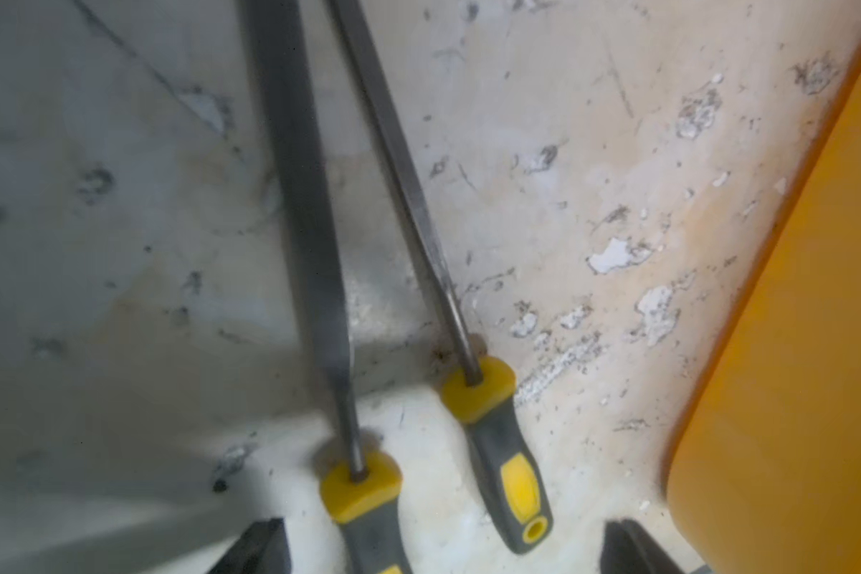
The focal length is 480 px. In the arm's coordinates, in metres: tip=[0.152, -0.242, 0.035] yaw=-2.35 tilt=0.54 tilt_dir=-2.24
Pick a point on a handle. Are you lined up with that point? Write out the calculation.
Handle: pixel (482, 405)
Going straight down, the gripper lands at: (399, 458)
Offset right in the image ≈ 0.016 m
Offset up in the image ≈ 0.015 m
Image right, in the arm's axes = (cos(yaw), sin(yaw)) = (cos(-2.35), sin(-2.35)) = (-0.703, -0.711)
Image up, in the arm's axes = (-sin(yaw), cos(yaw)) = (0.711, -0.703)
Move = offset right × image right + offset up × image up = 0.016 × (-0.703, -0.711) + 0.015 × (0.711, -0.703) = (-0.001, -0.022) m
New position = tip + move = (0.152, -0.242) + (-0.001, -0.022) = (0.151, -0.264) m
Distance to move = √((-0.001)² + (-0.022)²) = 0.022 m
Lined up (within 0.02 m)? 0.022 ≥ 0.02, so no
